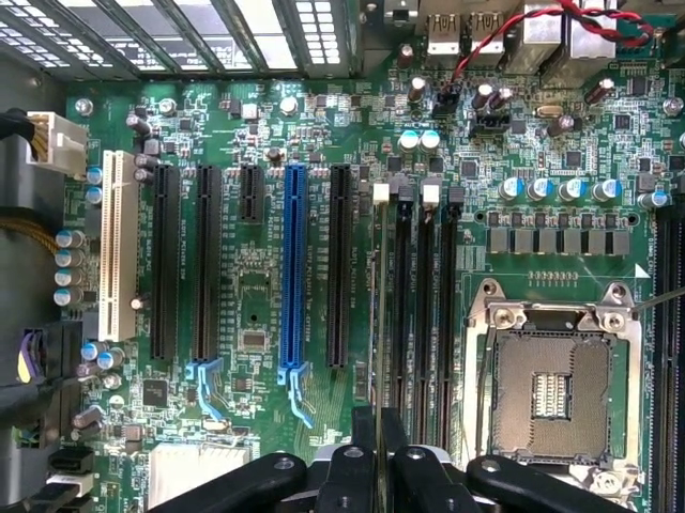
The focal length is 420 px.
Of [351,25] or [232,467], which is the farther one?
[232,467]

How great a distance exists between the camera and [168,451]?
7.63 inches

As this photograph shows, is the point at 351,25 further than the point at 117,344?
No

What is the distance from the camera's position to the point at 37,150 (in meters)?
0.175

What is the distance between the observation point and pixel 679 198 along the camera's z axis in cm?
18.2

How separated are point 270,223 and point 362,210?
0.143 feet

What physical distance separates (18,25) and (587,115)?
0.235 m

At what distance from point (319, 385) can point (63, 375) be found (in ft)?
0.384

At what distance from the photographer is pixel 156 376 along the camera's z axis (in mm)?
201

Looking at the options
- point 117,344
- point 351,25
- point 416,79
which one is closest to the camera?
point 351,25

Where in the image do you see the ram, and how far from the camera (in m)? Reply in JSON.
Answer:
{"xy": [380, 310], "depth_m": 0.189}

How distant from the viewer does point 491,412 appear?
0.189 meters

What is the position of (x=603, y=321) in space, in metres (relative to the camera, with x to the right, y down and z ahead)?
(0.114, 0.026, 0.182)

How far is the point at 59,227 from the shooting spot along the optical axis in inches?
7.99

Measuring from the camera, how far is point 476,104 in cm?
18.7

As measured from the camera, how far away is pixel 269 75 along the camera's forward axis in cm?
19.5

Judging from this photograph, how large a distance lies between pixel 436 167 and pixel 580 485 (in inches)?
6.14

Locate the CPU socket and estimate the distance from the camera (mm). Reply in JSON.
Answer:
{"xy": [557, 386], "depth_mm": 187}

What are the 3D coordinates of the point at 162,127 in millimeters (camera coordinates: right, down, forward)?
(-86, -64, 201)
